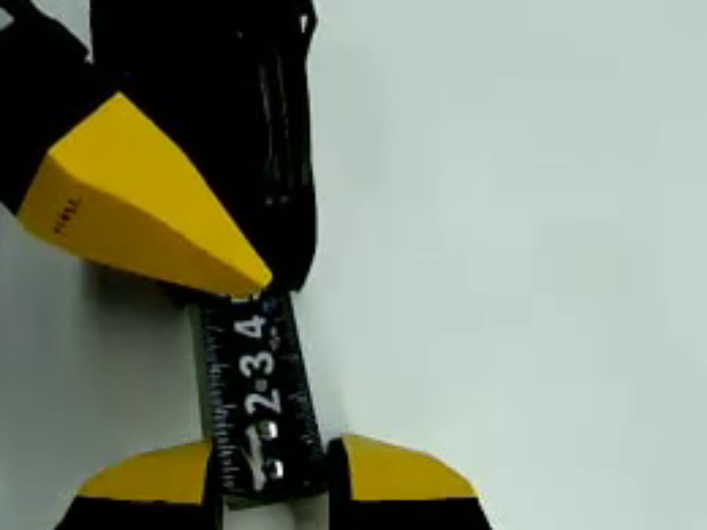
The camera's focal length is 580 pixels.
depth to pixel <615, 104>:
0.186 m
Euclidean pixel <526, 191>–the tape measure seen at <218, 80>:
0.100 m
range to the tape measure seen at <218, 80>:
0.112 m
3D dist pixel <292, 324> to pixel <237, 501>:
0.043 m
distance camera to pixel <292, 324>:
0.135 m
